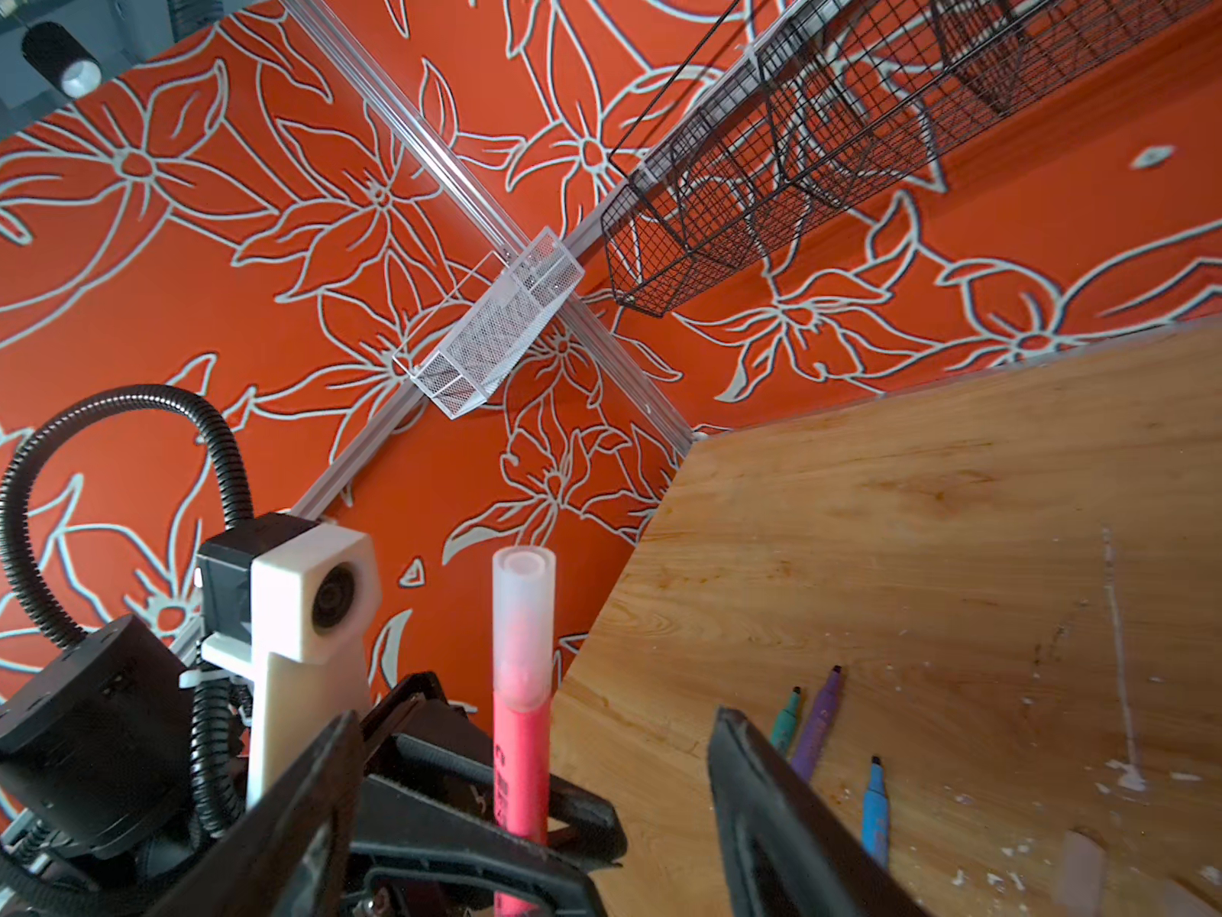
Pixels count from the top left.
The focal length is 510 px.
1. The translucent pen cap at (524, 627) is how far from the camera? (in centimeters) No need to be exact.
12 cm.
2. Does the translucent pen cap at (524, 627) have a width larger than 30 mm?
No.
